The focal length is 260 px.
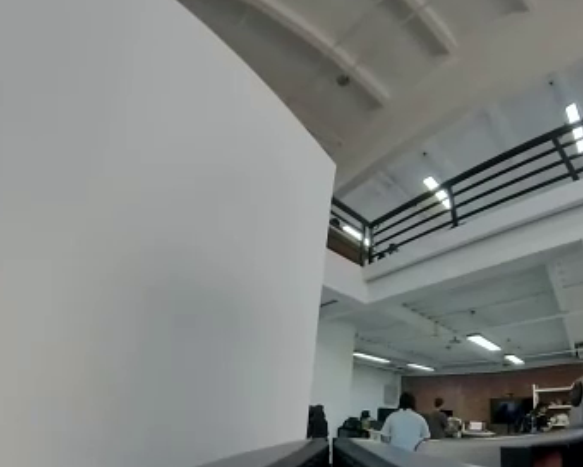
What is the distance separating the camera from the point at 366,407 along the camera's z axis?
13.793ft

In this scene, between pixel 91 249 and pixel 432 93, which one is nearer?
pixel 91 249

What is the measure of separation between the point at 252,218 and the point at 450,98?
434.7 centimetres

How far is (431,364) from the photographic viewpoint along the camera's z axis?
4.609 m

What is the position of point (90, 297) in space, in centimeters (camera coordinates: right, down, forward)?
(-37.4, 9.3, 41.8)

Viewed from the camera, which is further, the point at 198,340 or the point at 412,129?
the point at 412,129

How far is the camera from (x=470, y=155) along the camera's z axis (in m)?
4.958

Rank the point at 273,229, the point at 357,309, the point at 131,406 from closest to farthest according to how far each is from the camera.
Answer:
the point at 131,406 < the point at 273,229 < the point at 357,309

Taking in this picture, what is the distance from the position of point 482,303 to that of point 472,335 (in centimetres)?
55.4

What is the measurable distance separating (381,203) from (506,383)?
211.85 inches

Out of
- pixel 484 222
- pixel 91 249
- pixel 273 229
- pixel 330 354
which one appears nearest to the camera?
pixel 91 249

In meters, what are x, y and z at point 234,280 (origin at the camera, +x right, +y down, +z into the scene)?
(-0.132, 0.103, 0.584)

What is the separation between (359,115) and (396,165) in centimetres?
153.8

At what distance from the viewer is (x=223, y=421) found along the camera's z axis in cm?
42.3

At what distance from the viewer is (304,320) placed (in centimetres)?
63.5

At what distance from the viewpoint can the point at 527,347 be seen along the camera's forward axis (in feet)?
12.655

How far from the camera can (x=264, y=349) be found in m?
0.544

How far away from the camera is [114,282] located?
0.453 metres

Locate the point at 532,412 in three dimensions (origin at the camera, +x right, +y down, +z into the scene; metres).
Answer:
(5.324, 3.573, 3.260)

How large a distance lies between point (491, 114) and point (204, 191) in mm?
5758

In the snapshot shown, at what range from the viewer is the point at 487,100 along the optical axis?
3.151m

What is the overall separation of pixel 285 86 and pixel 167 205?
4.900 m

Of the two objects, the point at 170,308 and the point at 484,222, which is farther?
the point at 484,222
